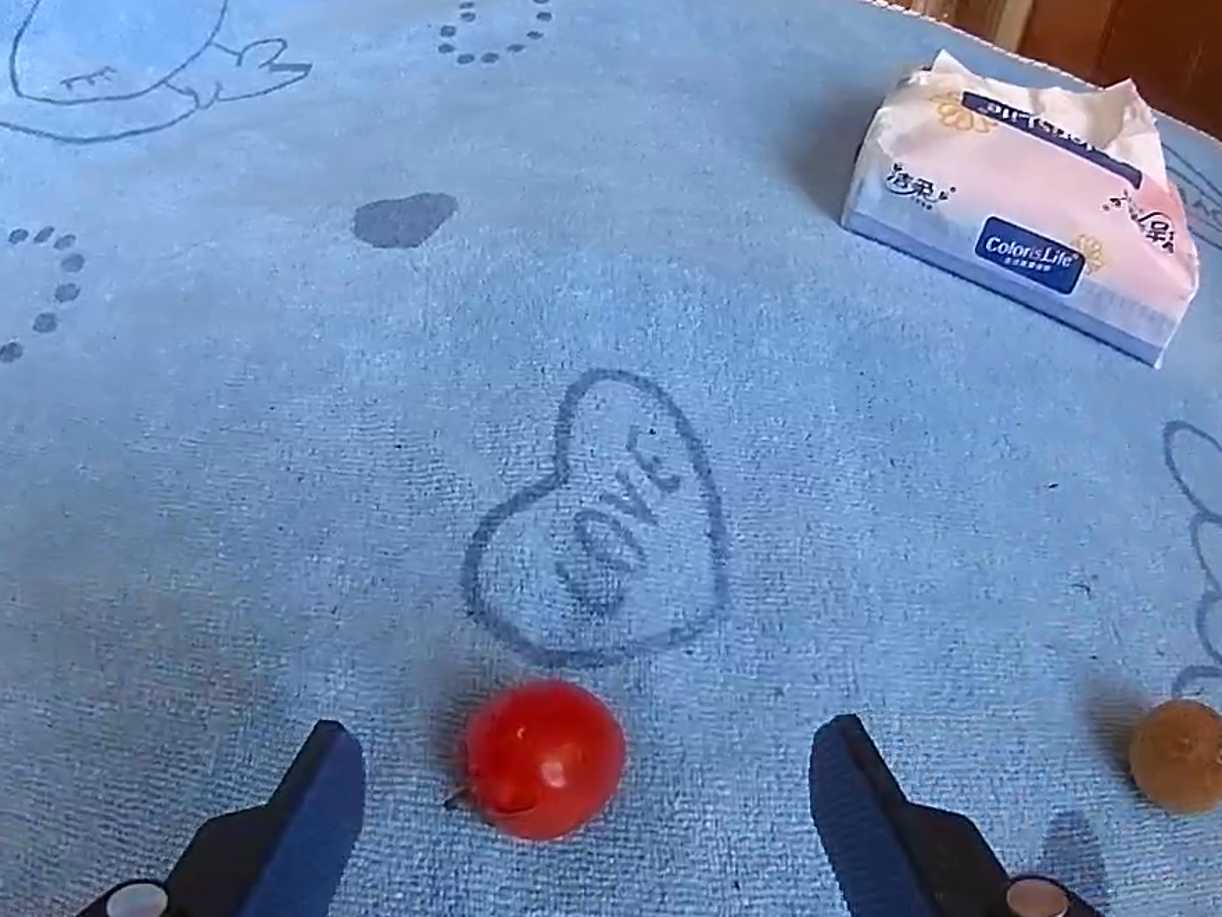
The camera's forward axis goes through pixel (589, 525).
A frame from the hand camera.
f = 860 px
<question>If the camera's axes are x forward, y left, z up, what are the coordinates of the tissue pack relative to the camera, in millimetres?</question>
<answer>(242, -144, 95)</answer>
